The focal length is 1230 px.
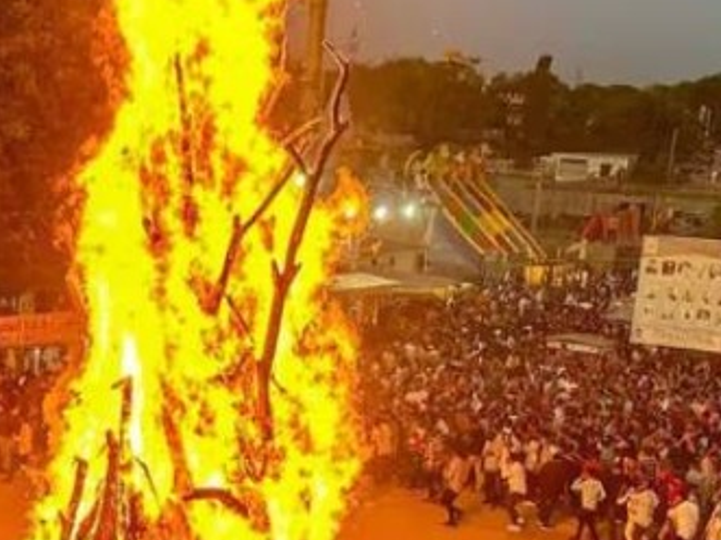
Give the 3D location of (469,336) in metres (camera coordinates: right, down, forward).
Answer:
(2.98, 1.86, 34.62)

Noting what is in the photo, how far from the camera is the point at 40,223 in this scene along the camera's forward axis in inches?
984

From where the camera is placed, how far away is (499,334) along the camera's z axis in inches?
1387

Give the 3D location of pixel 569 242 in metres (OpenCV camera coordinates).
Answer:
(9.82, -1.25, 59.98)

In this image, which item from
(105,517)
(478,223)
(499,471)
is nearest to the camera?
(105,517)

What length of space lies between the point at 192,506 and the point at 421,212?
36.7 m

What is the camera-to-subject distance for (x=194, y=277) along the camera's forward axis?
11392 mm

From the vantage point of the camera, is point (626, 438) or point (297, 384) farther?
point (626, 438)

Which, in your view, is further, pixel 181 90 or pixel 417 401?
pixel 417 401

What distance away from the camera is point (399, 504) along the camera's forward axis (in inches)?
859

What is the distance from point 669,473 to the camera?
20082 millimetres

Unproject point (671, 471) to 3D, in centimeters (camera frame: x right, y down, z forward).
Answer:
(509, 333, 2081)

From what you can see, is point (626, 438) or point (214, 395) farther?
point (626, 438)

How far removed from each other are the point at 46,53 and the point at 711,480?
14.4m

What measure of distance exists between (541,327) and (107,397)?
26.7 meters

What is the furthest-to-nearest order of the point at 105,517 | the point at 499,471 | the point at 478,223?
1. the point at 478,223
2. the point at 499,471
3. the point at 105,517

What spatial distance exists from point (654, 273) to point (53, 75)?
14.9 meters

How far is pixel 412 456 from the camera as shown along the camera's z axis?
22.6 meters

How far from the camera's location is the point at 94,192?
12003 millimetres

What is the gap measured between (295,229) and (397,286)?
24332 millimetres

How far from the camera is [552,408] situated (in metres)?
25.7

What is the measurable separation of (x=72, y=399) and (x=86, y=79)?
13417 millimetres

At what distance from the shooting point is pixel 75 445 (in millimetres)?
12233
